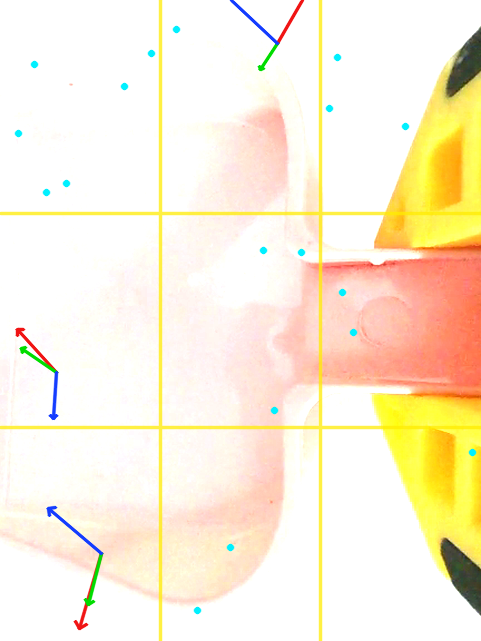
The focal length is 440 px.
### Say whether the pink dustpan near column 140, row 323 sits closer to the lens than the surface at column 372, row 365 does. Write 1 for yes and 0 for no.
0

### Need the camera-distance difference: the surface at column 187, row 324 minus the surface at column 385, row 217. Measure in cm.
4.2 cm behind.

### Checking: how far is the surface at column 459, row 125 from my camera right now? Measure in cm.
Approximately 6.7 cm.

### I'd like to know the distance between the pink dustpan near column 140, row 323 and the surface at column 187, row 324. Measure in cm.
roughly 1.6 cm

